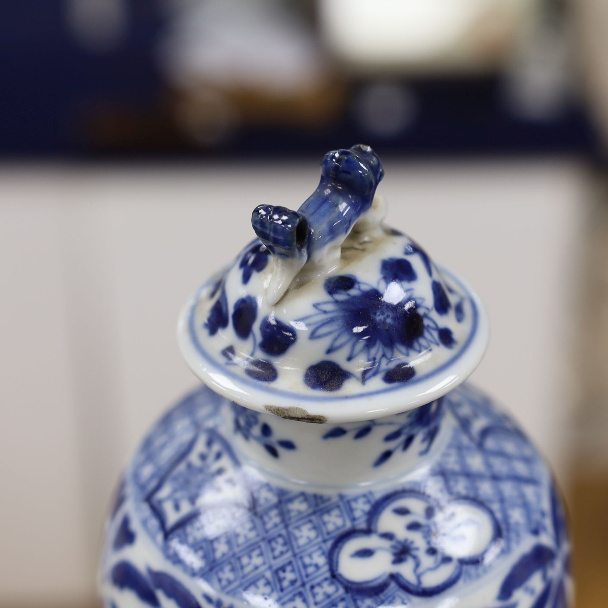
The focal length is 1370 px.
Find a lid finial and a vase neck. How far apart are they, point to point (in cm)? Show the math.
Lid finial: at (318, 219), depth ≈ 35.1 cm
Vase neck: at (338, 446), depth ≈ 37.6 cm
Gap in the image plane ≈ 6.1 cm
Depth gap = 37.6 - 35.1 = 2.5 cm
Distance = sqrt(gap in the image plane^2 + depth gap^2) = sqrt(6.1^2 + 2.5^2) = 6.6 cm
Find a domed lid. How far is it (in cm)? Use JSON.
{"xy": [332, 309], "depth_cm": 36.0}
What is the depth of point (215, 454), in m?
0.398
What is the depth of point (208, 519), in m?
0.380
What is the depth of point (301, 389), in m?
0.354
